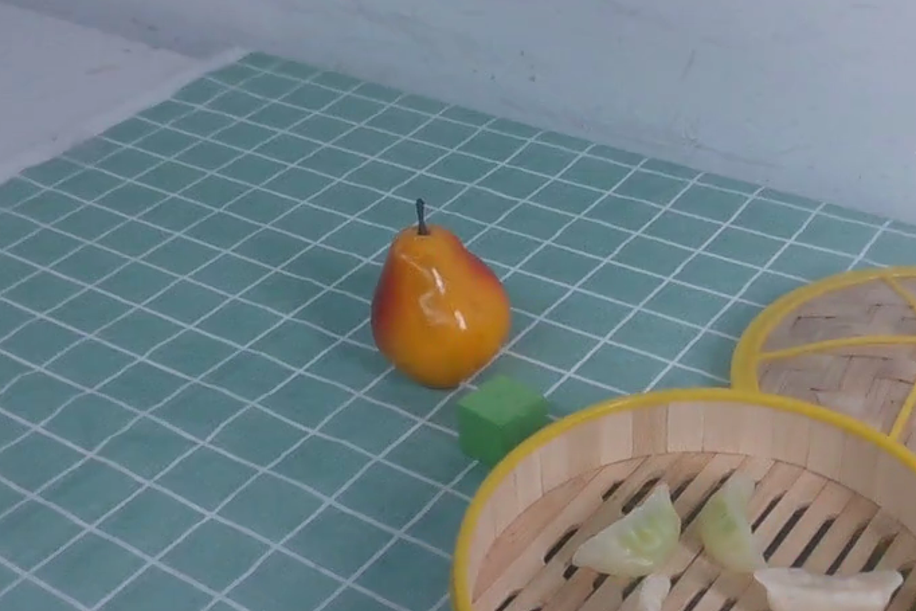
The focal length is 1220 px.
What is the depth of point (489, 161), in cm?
95.6
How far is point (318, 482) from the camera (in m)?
0.668
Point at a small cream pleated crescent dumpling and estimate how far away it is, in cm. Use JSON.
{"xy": [832, 607], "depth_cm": 51.4}
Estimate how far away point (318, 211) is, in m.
0.912
